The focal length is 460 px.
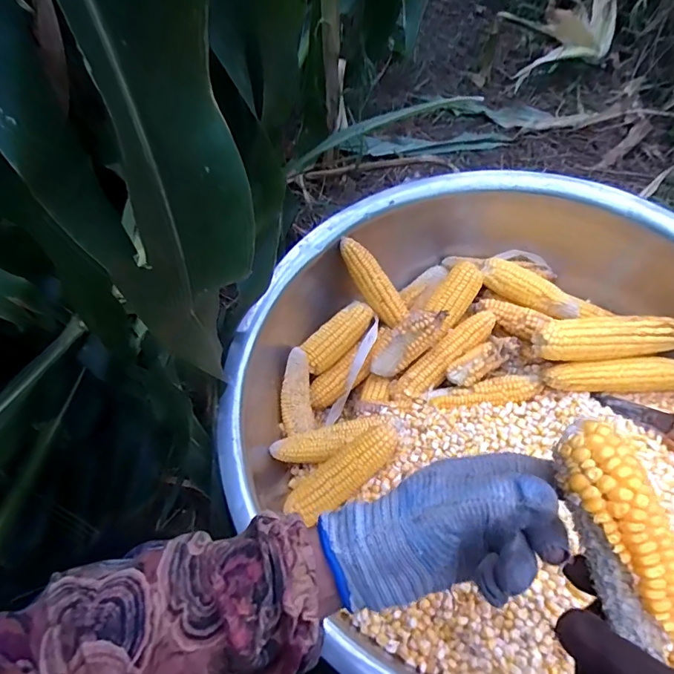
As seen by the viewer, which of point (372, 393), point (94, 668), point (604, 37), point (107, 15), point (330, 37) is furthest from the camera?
point (604, 37)

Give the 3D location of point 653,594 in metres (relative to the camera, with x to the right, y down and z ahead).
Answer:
(0.143, 0.117, 0.209)

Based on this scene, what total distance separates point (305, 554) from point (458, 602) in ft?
0.946

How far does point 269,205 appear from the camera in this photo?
45.6 cm

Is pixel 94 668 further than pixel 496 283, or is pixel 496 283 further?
pixel 496 283

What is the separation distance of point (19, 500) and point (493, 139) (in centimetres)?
113.4

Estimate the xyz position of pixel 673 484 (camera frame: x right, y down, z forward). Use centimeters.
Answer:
(37.3, 16.3, 51.1)

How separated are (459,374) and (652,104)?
959mm

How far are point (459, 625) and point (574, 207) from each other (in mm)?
614

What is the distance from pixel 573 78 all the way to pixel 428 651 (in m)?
1.319

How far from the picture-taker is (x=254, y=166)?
1.325 feet

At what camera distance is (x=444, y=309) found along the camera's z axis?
669 mm

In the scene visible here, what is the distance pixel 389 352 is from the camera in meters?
0.646

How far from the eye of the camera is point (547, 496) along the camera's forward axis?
227 mm

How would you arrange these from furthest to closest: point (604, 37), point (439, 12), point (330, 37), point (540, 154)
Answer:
point (439, 12)
point (604, 37)
point (540, 154)
point (330, 37)

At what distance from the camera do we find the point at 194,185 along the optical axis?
0.280 meters

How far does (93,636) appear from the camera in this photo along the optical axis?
0.232 m

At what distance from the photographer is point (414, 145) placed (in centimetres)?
105.6

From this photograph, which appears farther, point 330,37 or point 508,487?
point 330,37

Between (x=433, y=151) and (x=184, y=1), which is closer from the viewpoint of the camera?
(x=184, y=1)

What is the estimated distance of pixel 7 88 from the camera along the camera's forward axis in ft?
0.715

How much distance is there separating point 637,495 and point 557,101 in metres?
1.211

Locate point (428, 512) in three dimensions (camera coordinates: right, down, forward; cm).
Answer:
(4.7, 9.1, 23.8)
